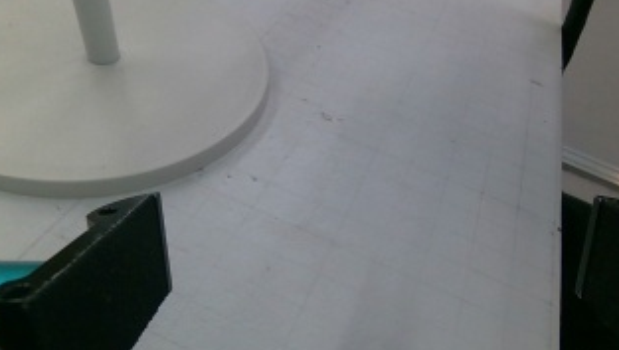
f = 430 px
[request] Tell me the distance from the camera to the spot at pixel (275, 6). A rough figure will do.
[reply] about 38 centimetres
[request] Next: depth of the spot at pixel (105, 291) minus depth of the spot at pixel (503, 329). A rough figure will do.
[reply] about -13 centimetres
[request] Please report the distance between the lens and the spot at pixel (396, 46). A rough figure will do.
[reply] about 37 centimetres
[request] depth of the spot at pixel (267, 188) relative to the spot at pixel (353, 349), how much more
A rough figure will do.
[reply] about 5 centimetres
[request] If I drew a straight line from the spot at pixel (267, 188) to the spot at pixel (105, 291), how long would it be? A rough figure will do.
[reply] about 17 centimetres
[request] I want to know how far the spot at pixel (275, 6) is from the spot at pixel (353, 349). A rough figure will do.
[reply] about 30 centimetres
